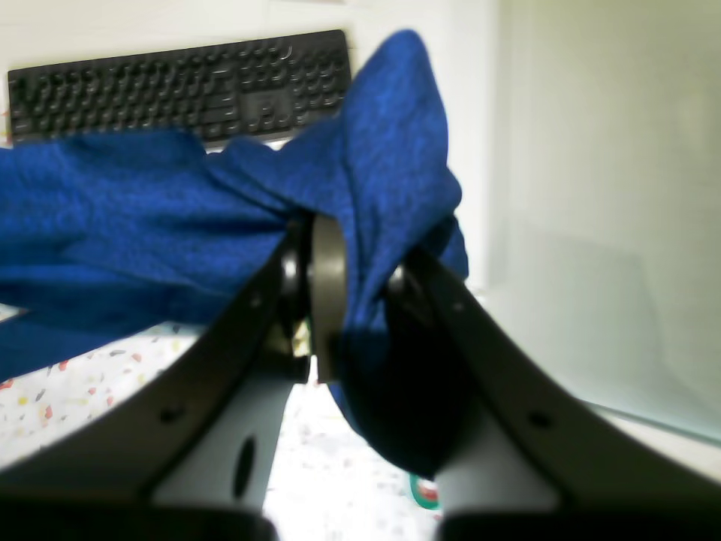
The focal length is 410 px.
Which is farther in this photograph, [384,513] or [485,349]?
[384,513]

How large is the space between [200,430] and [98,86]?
630mm

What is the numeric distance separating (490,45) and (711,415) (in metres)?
0.559

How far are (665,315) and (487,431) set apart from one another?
0.593m

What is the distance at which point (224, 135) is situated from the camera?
526mm

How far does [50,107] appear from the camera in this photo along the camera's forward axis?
522 millimetres

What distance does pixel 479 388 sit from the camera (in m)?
0.063

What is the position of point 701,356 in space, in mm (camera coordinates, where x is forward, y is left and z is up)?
(520, -429, -108)

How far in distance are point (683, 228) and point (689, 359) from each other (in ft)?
0.551

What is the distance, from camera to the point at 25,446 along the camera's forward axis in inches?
18.53

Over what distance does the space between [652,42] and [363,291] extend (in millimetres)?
702

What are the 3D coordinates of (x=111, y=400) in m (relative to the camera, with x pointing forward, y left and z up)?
(0.481, 0.296, -0.155)

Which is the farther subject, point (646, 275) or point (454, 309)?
point (646, 275)

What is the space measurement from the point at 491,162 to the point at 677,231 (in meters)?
0.256

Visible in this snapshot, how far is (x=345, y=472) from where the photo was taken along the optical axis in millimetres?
485

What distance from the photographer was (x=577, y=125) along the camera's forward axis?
55.7cm

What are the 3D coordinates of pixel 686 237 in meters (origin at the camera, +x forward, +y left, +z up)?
(0.536, -0.421, 0.042)

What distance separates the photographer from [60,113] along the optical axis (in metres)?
0.522

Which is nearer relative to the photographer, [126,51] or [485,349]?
[485,349]

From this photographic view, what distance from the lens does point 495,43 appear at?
572 mm

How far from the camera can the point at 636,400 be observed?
0.515 m
